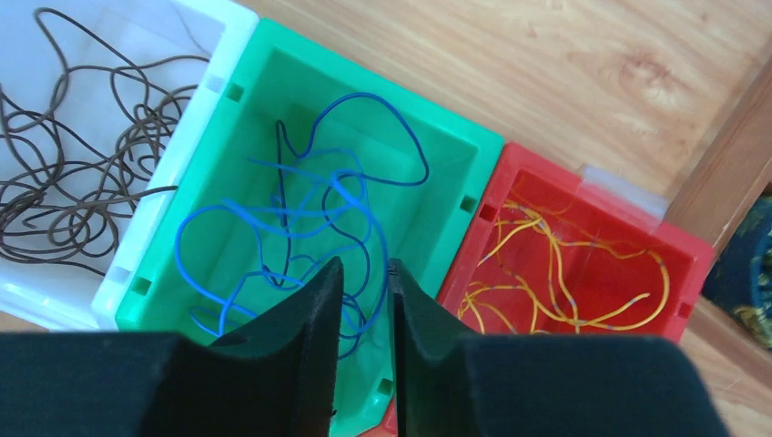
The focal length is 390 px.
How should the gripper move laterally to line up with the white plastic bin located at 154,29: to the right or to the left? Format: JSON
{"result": "left"}

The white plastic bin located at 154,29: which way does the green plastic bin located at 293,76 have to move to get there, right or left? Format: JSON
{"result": "left"}

